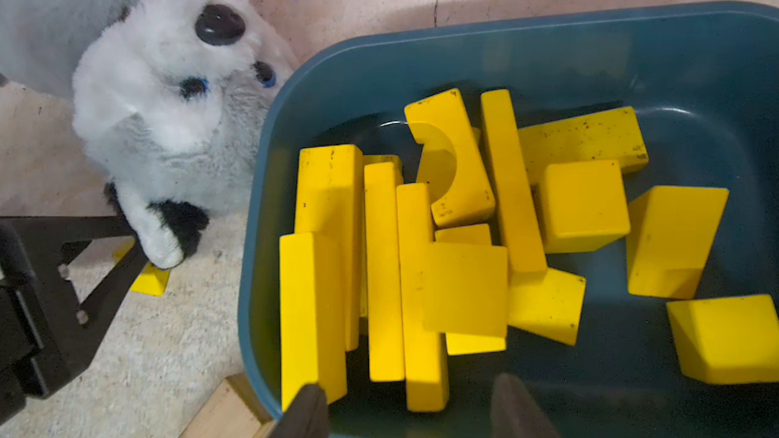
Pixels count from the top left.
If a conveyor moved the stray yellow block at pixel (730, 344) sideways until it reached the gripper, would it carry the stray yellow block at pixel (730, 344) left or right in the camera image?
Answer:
left
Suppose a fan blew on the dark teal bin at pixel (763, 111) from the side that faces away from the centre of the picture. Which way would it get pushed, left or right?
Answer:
left
